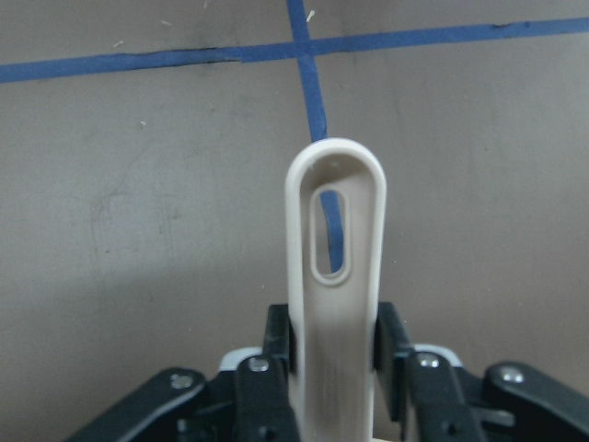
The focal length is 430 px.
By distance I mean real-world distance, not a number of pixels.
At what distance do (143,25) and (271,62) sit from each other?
0.075 metres

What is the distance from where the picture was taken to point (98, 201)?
0.758ft

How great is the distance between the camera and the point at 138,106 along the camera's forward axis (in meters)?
0.238

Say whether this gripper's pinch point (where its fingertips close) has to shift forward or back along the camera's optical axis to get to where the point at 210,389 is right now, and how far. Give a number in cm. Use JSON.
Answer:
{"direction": "back", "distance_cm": 5.1}

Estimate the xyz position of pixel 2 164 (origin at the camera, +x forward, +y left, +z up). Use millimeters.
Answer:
(227, 158, 29)

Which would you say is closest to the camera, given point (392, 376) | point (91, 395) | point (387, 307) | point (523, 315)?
point (392, 376)

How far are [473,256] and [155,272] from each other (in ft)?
0.594

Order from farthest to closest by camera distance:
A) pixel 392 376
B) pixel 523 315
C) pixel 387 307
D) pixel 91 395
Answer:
pixel 523 315 → pixel 91 395 → pixel 387 307 → pixel 392 376

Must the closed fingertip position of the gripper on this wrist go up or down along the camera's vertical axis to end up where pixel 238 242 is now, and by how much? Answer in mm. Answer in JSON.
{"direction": "up", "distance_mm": 26}

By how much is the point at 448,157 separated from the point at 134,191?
18.1 centimetres

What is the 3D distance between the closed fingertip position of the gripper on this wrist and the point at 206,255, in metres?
0.101

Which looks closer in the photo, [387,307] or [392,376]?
[392,376]

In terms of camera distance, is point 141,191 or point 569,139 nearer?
point 141,191

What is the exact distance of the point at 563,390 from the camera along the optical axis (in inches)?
3.79

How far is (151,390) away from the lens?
3.89 inches

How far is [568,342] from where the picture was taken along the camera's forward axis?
0.256 m

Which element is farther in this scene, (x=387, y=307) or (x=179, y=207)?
(x=179, y=207)

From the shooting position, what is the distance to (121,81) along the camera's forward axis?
238 mm

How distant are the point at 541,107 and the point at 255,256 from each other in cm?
20.0

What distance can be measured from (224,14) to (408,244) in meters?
0.171

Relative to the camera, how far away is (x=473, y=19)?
0.880 ft

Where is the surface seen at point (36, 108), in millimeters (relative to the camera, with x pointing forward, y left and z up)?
(231, 143, 60)

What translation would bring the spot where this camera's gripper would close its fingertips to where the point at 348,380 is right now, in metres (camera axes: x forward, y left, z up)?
(0.002, -0.006, -0.021)

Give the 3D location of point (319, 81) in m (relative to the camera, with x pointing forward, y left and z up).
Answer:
(0.252, -0.011, 0.081)

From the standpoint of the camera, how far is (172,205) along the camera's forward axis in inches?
9.27

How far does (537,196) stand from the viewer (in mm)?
262

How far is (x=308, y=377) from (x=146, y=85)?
178 millimetres
